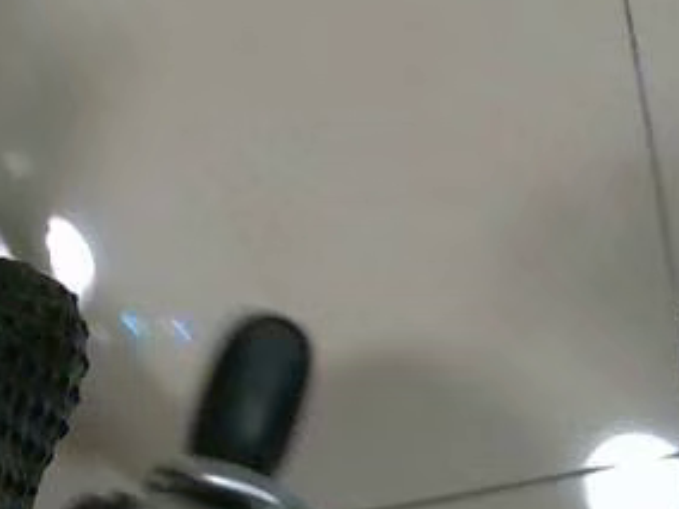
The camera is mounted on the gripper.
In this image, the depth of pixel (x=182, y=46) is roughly 63.3 cm.
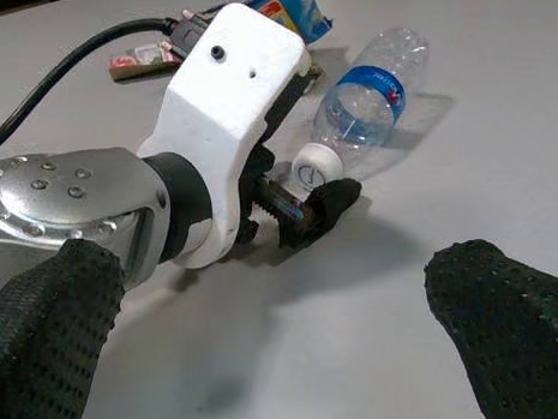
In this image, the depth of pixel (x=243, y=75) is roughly 20.6 cm.
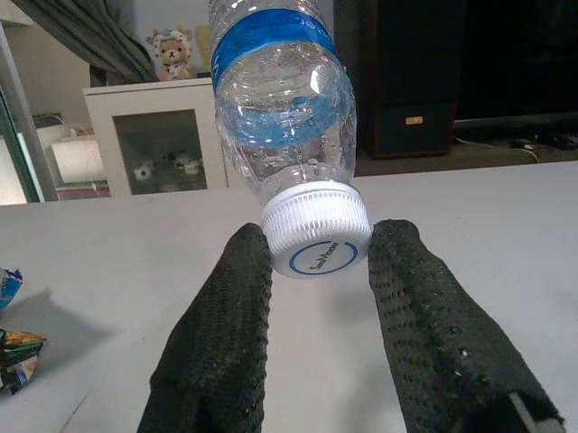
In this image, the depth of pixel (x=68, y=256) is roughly 40.5 cm.
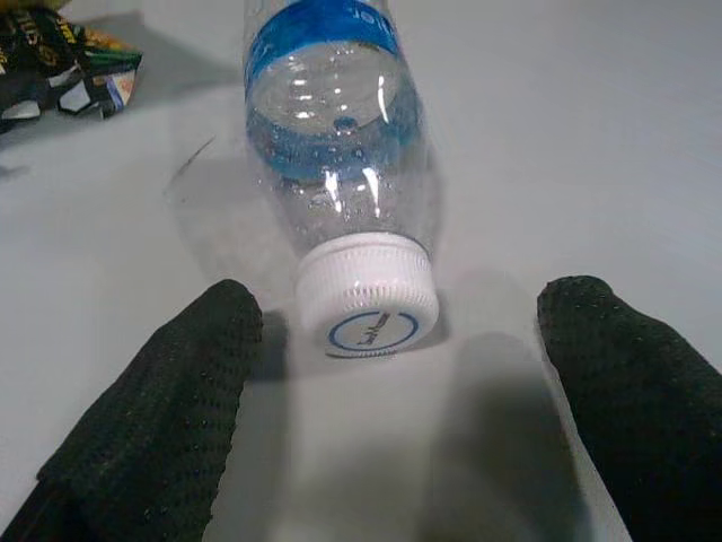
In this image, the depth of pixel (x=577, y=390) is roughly 8.6 cm.
